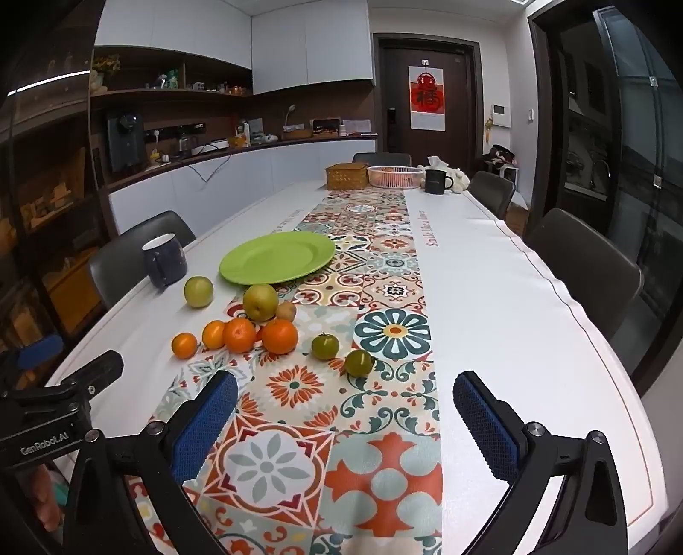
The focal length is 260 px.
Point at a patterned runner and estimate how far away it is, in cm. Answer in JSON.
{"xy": [323, 459], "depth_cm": 18.3}
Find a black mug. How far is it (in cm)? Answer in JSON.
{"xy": [164, 257], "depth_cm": 41.4}
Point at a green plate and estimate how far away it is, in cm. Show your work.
Location: (276, 257)
Endpoints: (219, 271), (334, 244)
Apparent span = √((334 − 219)² + (271 − 244)²) = 118 px
Actual span ≈ 21.7 cm
Depth = focal length × actual span ÷ apparent span = 260 × 21.7 ÷ 118 = 47.8 cm
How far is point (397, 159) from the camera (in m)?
1.391
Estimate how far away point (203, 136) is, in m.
1.595
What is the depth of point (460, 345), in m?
0.284
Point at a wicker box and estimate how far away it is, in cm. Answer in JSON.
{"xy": [342, 176], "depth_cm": 101.0}
